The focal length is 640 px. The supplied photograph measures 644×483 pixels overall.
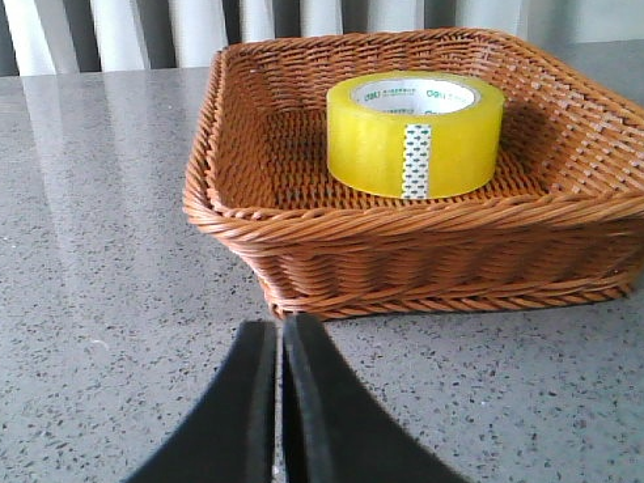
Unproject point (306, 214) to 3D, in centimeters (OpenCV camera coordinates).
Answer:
(-0.6, -1.1, 25.9)

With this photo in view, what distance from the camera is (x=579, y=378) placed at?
10.86 inches

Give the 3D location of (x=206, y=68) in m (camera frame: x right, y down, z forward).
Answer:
(-0.133, -0.198, 0.724)

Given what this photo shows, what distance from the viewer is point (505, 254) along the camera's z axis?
0.282 m

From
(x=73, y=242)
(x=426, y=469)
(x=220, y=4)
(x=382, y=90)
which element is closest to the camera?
(x=426, y=469)

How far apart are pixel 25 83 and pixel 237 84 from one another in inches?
13.02

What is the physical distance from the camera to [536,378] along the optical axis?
276 millimetres

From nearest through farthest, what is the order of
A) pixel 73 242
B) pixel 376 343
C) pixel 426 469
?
pixel 426 469, pixel 376 343, pixel 73 242

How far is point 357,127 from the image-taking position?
382mm

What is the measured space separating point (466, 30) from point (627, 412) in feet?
1.207

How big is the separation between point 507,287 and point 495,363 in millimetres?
38

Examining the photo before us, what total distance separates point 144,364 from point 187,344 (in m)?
0.021

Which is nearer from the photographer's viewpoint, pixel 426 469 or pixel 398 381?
pixel 426 469

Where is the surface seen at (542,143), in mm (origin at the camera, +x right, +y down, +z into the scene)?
(142, -64, 421)

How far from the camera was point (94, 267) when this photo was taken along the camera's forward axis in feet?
1.162

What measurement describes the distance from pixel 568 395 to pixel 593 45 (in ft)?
1.981

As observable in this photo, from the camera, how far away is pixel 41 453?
0.245 meters

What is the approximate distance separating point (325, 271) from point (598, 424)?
0.391ft

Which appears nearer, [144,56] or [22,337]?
[22,337]

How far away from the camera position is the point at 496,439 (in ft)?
0.818

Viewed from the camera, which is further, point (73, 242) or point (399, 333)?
point (73, 242)

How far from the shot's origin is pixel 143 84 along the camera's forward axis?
67.0 centimetres

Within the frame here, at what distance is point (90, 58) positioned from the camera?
73.6 centimetres
